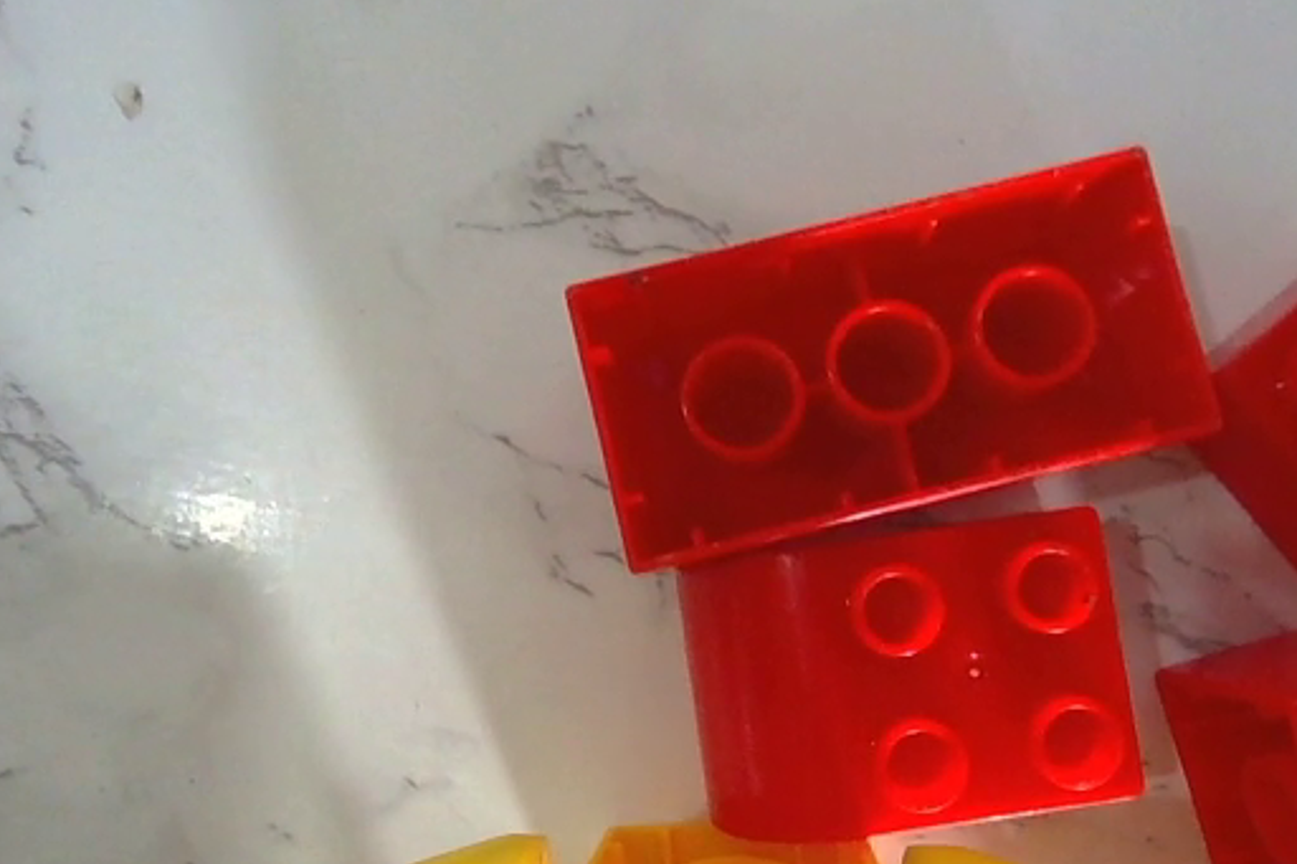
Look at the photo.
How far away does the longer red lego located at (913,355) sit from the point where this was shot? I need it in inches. 4.2 in.
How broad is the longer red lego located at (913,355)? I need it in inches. 1.2 in.
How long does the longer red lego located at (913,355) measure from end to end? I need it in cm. 6.3 cm.
